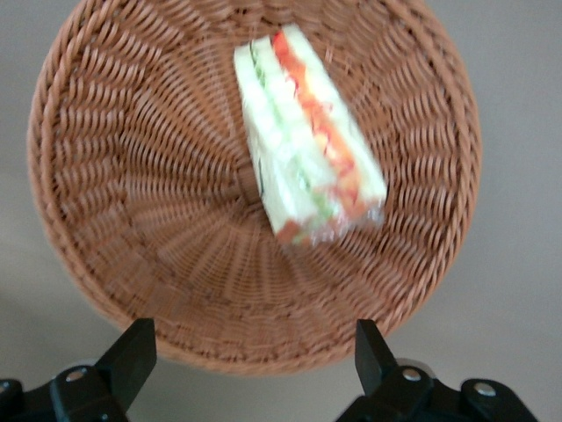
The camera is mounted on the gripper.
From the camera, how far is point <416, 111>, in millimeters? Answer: 234 mm.
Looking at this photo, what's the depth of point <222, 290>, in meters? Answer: 0.290 m.
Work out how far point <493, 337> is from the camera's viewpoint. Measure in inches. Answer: 12.3 in.
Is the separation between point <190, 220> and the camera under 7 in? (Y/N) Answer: N.
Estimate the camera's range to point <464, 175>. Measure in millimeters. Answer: 221 mm.
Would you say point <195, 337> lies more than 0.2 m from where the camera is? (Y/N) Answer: Y.
